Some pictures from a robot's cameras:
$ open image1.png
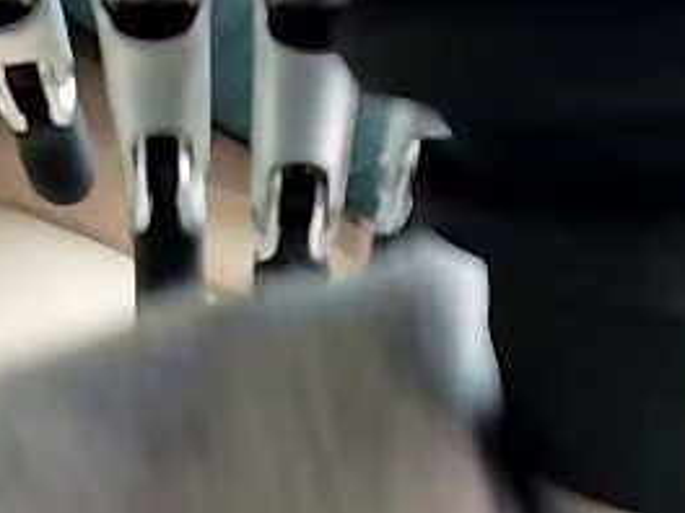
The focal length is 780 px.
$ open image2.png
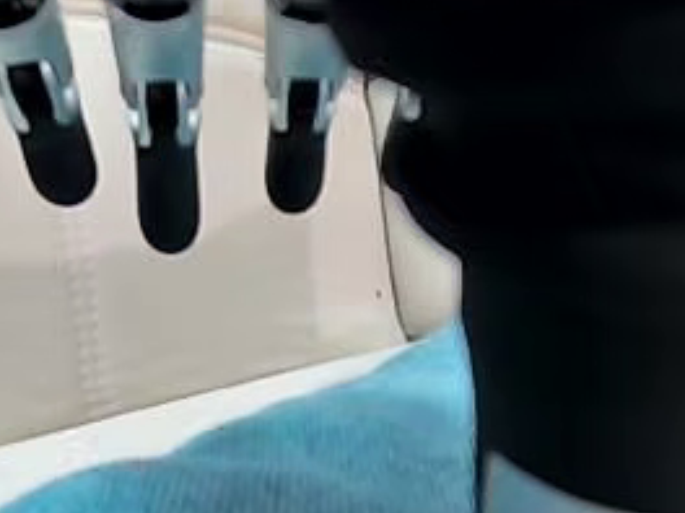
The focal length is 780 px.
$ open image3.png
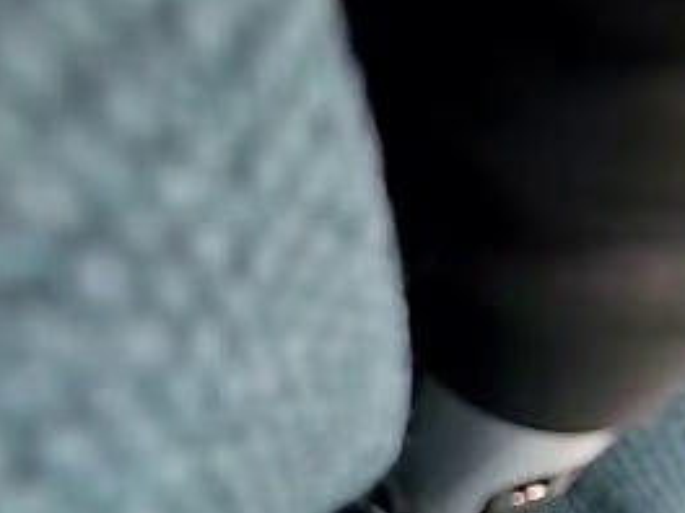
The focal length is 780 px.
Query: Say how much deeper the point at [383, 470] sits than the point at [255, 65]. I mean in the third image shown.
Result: 2.9 centimeters.
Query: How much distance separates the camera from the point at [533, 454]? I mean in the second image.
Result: 7.2 centimeters.
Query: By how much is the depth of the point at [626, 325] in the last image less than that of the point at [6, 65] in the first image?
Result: 7.2 centimeters.
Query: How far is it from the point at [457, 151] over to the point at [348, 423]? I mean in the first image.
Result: 3.4 centimeters.
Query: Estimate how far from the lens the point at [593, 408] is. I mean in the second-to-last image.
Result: 6.6 centimeters.
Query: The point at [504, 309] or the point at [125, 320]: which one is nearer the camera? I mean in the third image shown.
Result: The point at [125, 320].
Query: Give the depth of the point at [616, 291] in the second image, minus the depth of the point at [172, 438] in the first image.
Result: -2.2 centimeters.
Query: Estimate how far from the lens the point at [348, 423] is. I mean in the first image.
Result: 8.6 centimeters.
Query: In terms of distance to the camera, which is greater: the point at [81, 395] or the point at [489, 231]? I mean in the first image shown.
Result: The point at [81, 395].
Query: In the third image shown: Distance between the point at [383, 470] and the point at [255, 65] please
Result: 4.9 centimeters.
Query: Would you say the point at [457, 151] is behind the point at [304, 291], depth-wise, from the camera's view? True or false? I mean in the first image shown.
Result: False.
